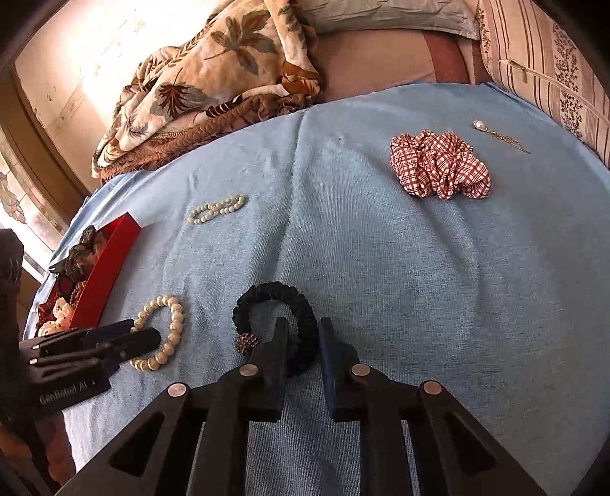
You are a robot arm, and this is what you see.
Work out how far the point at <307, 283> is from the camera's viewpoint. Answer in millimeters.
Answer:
147
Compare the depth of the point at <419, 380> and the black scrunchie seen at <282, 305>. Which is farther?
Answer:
black scrunchie seen at <282, 305>
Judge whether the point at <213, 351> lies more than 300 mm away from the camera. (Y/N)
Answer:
N
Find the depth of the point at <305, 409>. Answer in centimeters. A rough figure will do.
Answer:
10
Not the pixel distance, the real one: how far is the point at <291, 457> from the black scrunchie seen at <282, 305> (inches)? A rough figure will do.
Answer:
4
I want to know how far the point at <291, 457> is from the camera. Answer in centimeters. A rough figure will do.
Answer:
9
